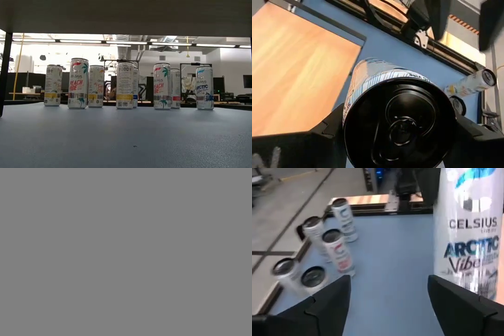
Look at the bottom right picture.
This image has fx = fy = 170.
What's the planar correction from the current tool axis to the held Arctic Vibe can seen at [473, 226]?
Answer: Right by 9.1 centimetres, then up by 2.3 centimetres
How far past the fingertips, in the pointing direction, is the held Arctic Vibe can seen at [473, 226]?
Answer: About 7.2 centimetres
